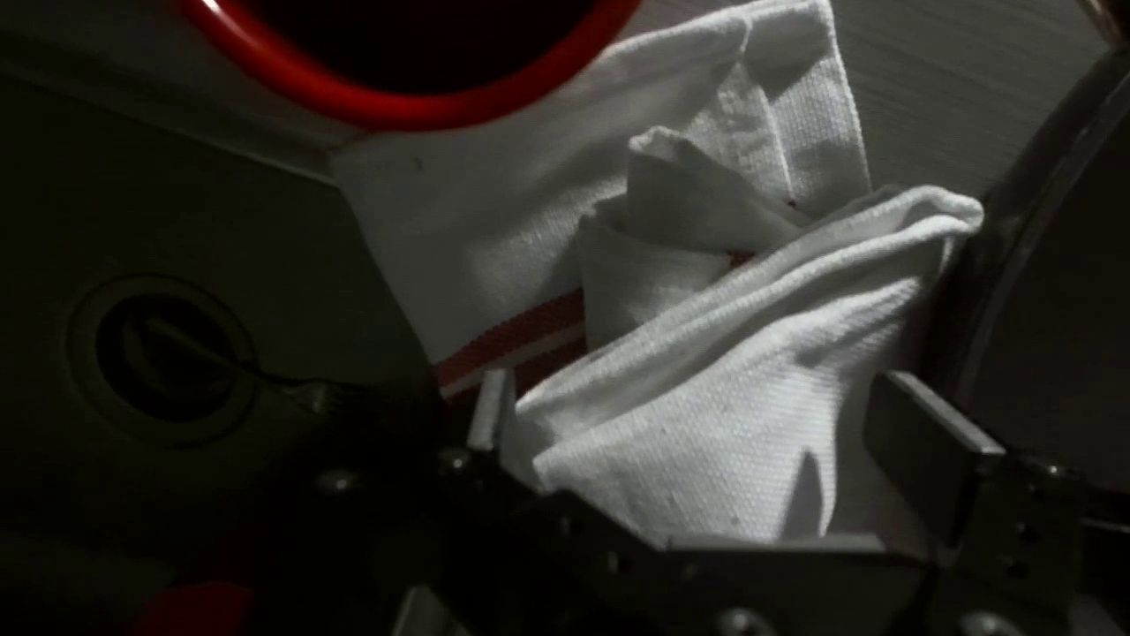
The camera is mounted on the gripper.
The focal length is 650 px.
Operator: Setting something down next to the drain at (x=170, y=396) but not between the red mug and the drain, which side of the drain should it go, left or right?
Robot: left
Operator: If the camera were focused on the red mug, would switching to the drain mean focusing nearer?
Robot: no
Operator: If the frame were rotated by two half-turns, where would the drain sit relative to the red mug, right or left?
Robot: left
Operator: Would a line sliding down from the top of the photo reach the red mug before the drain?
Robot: yes
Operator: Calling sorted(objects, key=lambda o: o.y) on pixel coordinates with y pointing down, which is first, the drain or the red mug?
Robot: the red mug
